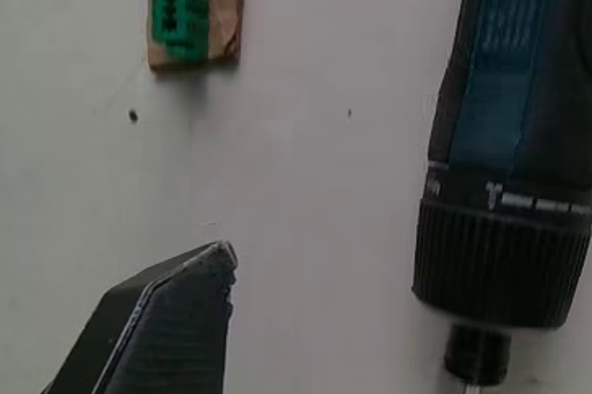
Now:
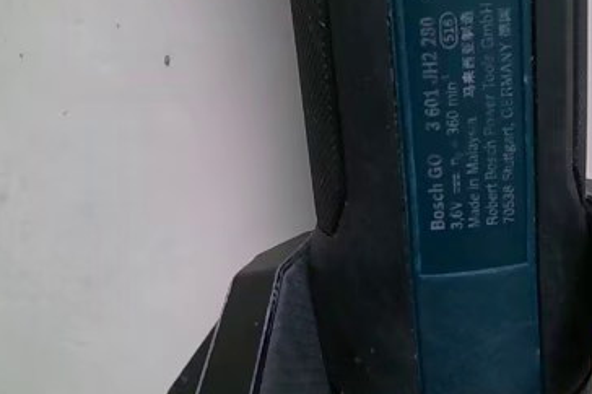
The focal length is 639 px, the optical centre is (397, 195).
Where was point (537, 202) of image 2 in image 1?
moved
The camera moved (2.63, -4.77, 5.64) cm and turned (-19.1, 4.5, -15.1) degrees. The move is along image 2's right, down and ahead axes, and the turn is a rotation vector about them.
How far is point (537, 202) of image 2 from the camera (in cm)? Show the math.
In image 1: it moved, so can't triangulate
Depth by eye ≈ 7.4 cm
